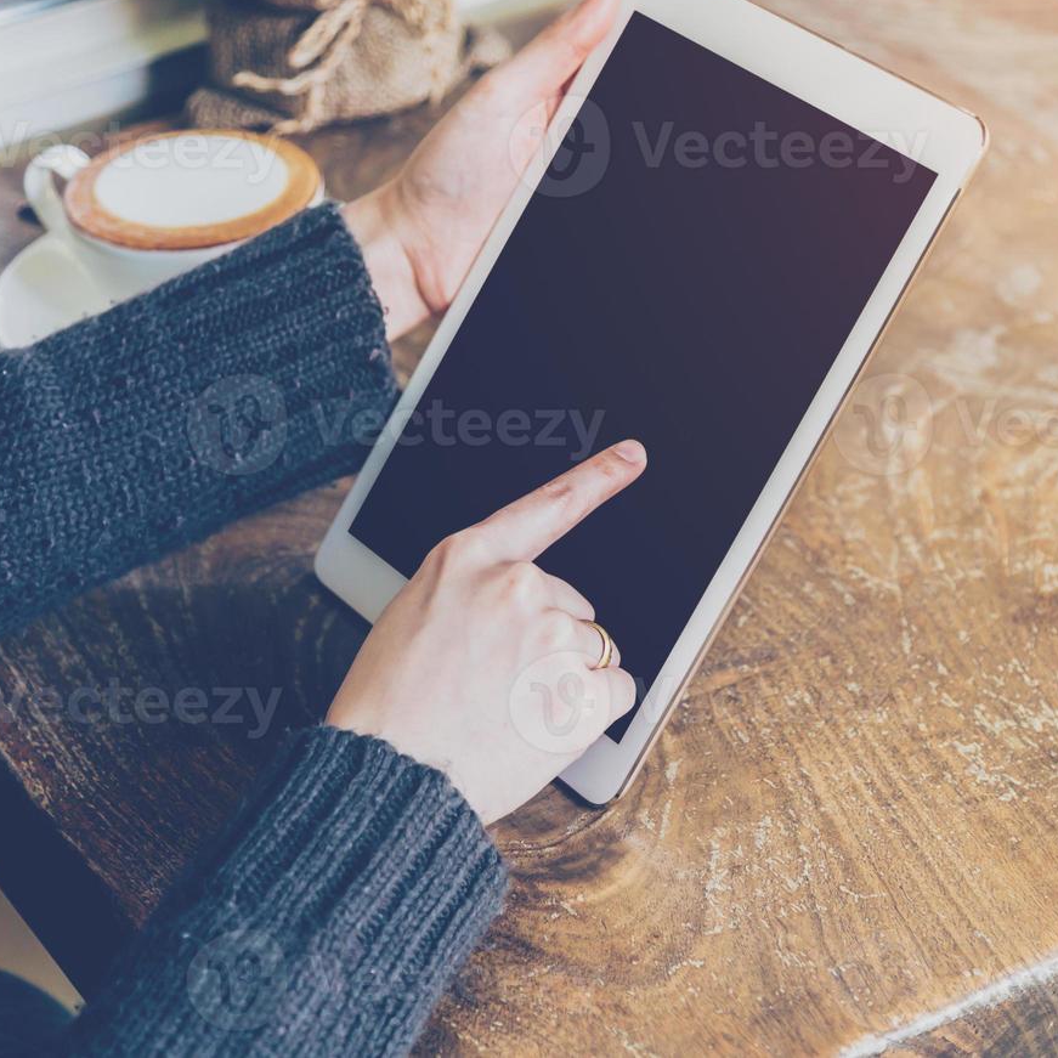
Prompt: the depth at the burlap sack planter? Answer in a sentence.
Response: The image puts the burlap sack planter at a depth of 878 millimetres.

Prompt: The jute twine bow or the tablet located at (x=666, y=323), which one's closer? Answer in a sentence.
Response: Weighing the tablet located at (x=666, y=323) against the jute twine bow for camera distance, the nearer is the tablet.

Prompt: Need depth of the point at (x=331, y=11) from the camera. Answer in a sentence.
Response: From where the picture was taken, the point at (x=331, y=11) is about 871 millimetres away.

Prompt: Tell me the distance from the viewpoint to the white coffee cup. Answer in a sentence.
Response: The image puts the white coffee cup at a depth of 770 millimetres.

